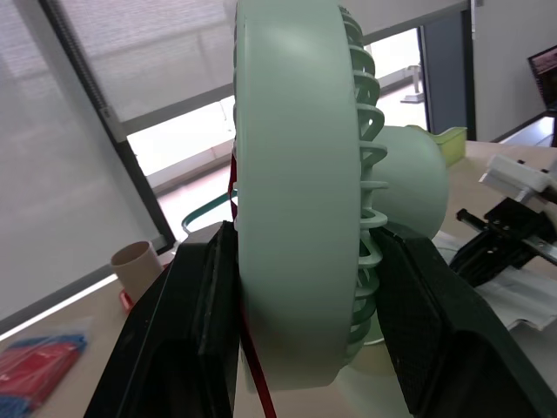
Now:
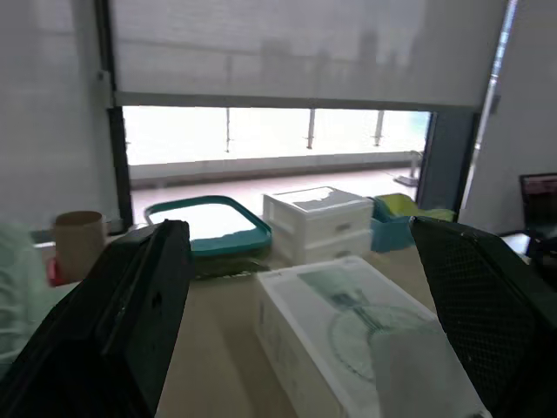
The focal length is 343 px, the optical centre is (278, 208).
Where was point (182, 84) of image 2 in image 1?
[166, 87]
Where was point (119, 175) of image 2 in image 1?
[142, 191]
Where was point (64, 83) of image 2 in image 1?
[64, 126]
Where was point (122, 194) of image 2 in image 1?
[150, 207]
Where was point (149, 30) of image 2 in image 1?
[117, 48]
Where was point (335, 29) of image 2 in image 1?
out of view
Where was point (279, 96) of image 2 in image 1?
hidden
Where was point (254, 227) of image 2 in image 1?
hidden
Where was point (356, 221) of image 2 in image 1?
hidden
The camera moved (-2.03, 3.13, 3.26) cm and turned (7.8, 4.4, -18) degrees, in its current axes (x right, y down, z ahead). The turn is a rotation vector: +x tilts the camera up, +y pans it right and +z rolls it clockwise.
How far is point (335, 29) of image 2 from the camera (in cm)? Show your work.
Same point in image 1: out of view, so can't triangulate
Depth by eye ~ 89.3 cm
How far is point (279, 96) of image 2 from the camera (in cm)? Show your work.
Same point in image 1: hidden, so can't triangulate
Depth by eye ~ 88.8 cm
